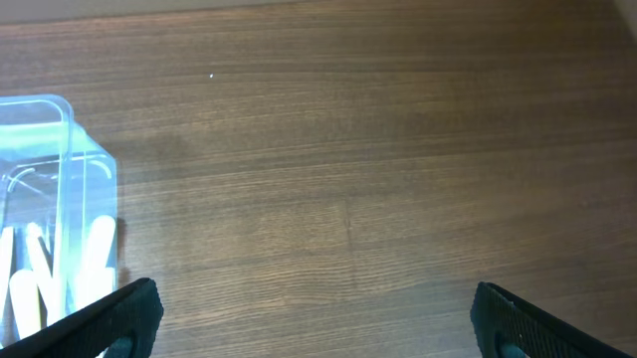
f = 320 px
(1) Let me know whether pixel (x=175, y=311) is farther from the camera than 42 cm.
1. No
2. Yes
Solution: 1
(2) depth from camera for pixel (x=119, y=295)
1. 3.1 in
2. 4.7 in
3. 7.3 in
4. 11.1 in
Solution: 1
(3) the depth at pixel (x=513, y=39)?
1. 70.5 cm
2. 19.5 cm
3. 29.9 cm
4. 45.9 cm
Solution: 4
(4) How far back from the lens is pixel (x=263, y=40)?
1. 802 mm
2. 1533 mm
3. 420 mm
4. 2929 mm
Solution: 3
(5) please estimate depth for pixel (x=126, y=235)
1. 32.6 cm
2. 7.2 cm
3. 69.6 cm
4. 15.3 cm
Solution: 1
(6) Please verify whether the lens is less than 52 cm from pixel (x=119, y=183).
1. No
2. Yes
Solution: 2
